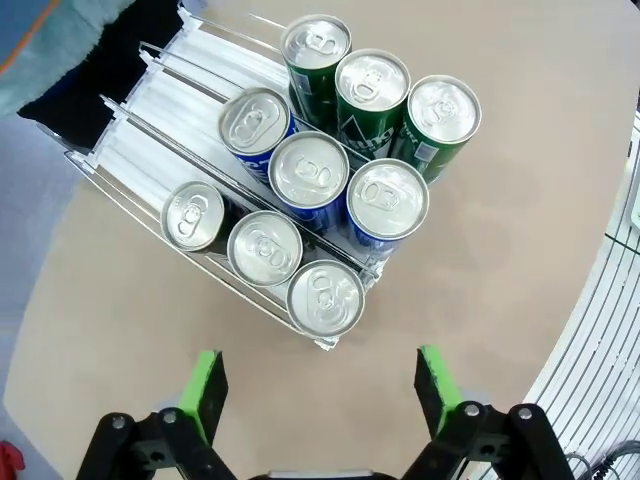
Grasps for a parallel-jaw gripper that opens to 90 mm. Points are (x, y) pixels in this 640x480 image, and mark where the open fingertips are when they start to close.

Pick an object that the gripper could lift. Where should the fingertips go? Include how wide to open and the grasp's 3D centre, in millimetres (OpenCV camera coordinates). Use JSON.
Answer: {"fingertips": [[279, 310], [323, 242]], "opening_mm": 60, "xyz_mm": [-16, 25, 262]}

